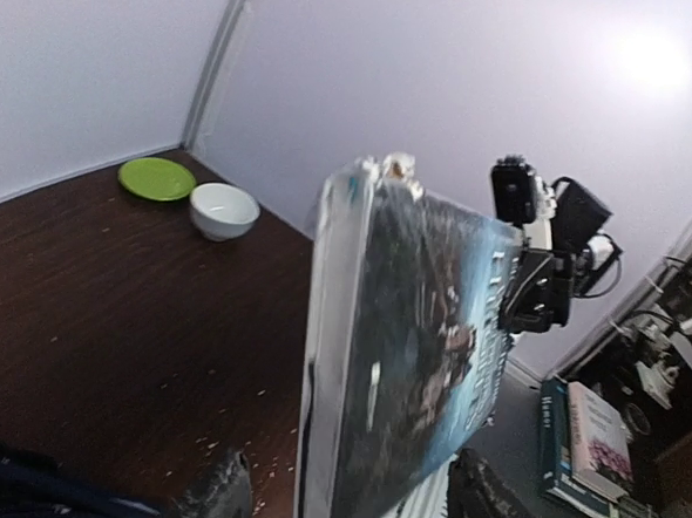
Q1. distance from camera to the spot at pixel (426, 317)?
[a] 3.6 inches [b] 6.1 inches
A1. b

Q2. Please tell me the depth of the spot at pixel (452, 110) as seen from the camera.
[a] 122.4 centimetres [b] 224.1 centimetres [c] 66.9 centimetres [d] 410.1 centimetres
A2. c

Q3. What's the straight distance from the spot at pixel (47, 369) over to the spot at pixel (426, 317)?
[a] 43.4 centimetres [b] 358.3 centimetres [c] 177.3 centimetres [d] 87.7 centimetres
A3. a

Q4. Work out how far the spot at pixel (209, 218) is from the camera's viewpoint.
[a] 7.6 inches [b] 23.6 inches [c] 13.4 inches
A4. b

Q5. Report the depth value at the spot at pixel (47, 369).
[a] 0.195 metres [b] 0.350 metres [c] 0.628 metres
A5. b

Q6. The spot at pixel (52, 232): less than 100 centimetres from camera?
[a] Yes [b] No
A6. a

